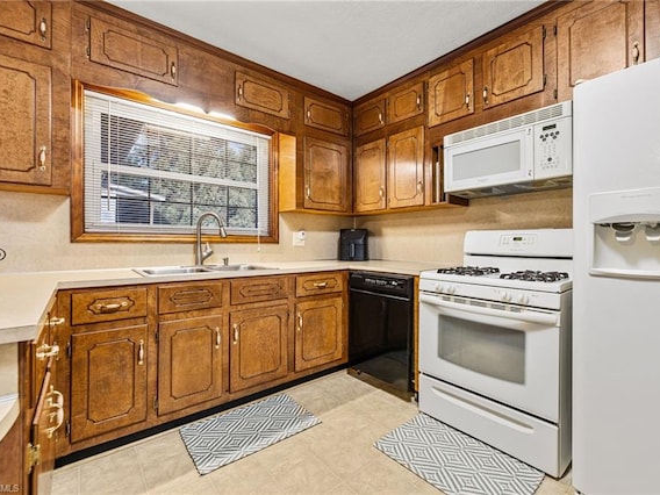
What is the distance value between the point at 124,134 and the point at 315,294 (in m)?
1.70

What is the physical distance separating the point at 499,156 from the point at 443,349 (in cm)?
124

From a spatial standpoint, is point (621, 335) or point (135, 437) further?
point (135, 437)

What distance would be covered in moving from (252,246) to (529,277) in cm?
204

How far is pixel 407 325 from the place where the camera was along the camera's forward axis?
2.23 metres

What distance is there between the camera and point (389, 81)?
2.85m

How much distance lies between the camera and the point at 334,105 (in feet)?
10.2

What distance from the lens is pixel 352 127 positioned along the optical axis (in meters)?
3.24

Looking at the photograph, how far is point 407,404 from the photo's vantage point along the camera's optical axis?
225cm

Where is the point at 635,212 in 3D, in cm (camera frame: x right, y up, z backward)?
(114, 13, -121)

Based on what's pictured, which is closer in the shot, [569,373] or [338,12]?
[569,373]

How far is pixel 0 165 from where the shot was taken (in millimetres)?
1633

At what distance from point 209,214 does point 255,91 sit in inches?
39.8

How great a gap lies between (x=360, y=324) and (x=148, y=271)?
151cm

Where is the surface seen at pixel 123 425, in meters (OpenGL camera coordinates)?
(-1.06, -0.92, -1.77)

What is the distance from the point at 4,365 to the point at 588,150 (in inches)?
78.8

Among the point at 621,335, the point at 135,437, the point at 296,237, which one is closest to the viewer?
the point at 621,335

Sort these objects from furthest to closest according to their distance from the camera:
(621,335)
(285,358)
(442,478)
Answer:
(285,358)
(442,478)
(621,335)

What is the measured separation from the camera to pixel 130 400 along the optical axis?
179 cm

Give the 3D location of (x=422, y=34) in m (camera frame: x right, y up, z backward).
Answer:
(0.61, 1.41, -2.20)

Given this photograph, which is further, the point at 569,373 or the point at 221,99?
the point at 221,99

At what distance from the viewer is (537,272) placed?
1.90 meters

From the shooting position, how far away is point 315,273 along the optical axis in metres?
2.52
